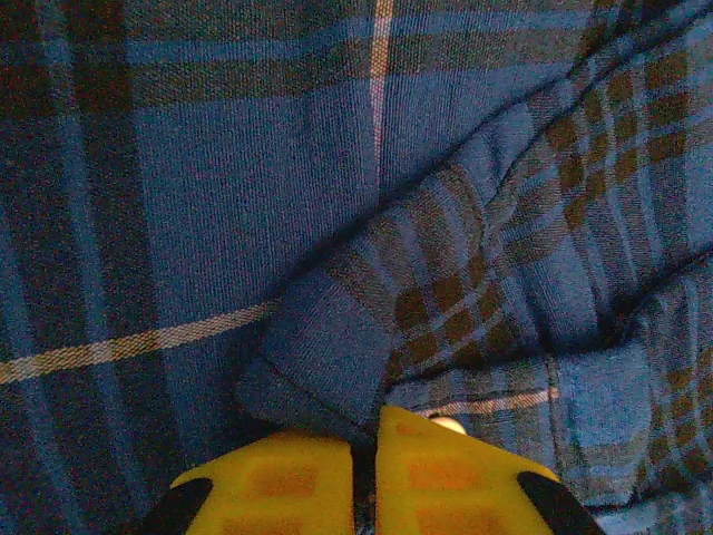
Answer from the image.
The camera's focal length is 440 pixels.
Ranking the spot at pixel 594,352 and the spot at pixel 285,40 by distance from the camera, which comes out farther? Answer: I think the spot at pixel 594,352.
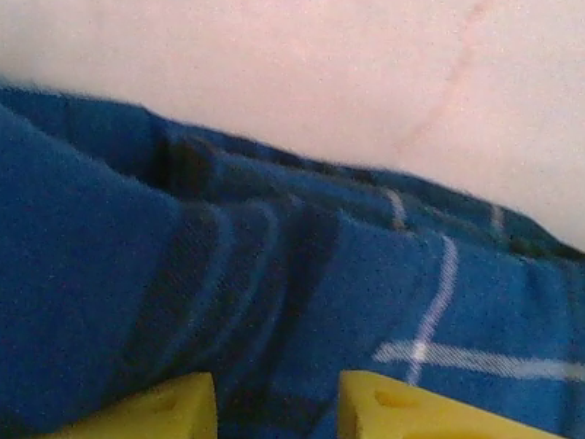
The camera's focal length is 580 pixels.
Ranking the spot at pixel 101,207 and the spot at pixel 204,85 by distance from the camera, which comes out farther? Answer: I think the spot at pixel 204,85.
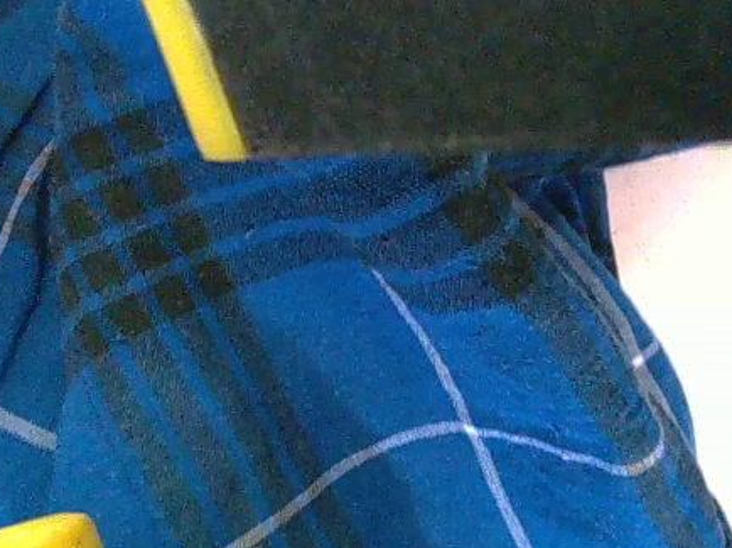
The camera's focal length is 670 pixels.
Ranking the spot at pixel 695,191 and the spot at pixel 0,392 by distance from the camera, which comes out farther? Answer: I think the spot at pixel 695,191.
